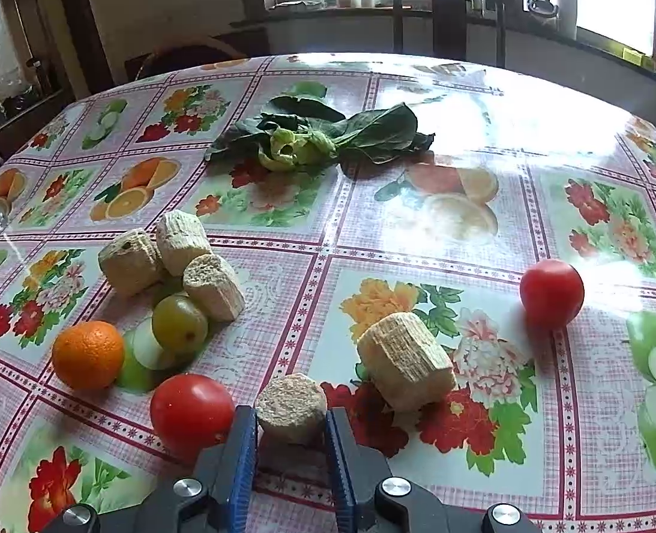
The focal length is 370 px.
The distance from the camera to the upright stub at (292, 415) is 112 millimeters.
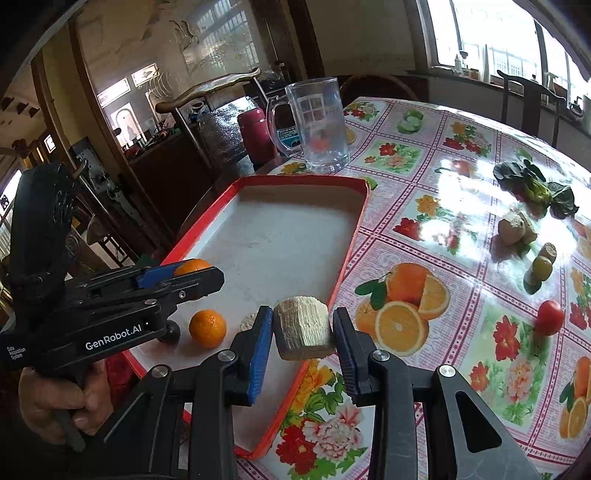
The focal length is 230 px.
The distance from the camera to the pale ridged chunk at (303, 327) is 105 millimeters.
